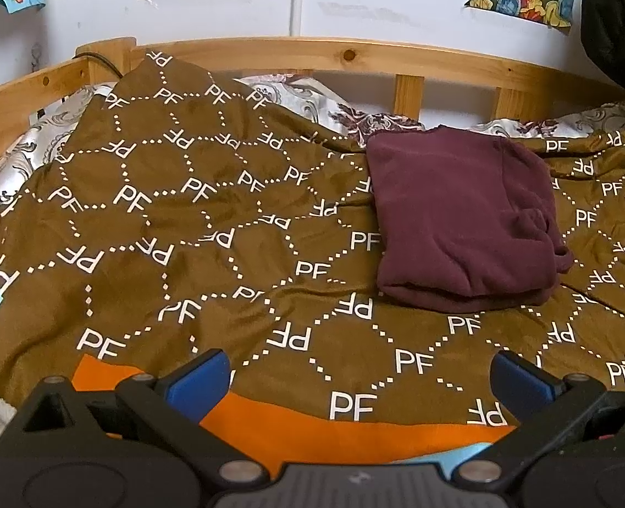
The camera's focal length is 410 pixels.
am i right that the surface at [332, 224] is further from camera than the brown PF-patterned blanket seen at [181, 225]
Yes.

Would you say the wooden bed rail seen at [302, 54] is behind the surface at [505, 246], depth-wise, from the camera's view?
Yes.

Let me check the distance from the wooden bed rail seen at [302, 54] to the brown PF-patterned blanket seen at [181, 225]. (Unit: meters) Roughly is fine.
0.40 meters.

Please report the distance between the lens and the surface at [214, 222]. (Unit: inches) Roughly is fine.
17 inches.

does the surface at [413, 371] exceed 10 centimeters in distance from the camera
Yes.

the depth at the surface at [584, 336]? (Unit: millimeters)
329 millimeters.

